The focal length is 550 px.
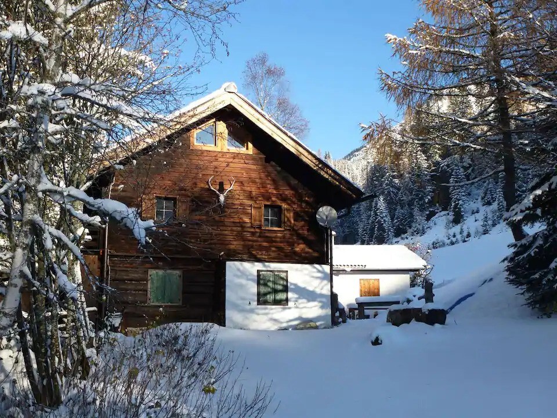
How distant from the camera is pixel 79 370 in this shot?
801 centimetres

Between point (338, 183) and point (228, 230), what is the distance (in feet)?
12.5

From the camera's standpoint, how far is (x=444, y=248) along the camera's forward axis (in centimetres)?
5216

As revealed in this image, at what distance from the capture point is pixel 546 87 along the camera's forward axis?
36.2 feet

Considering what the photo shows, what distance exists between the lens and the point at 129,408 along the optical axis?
5.65 m

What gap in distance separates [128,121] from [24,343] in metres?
2.94

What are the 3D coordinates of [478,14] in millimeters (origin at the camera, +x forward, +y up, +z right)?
(14844, 5224, 5396)

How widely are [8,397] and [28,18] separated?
476 centimetres

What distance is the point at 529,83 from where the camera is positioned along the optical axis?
11688 millimetres

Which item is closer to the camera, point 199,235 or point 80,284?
point 80,284

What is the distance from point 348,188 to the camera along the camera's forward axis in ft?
58.3

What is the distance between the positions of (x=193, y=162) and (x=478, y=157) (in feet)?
28.2

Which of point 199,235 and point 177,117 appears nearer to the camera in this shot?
point 177,117

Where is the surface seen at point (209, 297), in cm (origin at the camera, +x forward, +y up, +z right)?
(1694, -272, -211)

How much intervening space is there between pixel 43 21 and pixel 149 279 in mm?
11013

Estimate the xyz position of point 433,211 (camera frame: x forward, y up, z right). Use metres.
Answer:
(65.69, -0.24, 18.42)

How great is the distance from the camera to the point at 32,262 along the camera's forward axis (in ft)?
23.0

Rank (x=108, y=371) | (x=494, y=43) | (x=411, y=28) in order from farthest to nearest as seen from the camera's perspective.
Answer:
(x=411, y=28), (x=494, y=43), (x=108, y=371)

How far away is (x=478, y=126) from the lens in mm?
15758

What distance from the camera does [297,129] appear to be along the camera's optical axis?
2855cm

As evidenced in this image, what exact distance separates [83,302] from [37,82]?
3483 mm

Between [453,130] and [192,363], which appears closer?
[192,363]

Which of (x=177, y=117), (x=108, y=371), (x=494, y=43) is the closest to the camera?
(x=108, y=371)
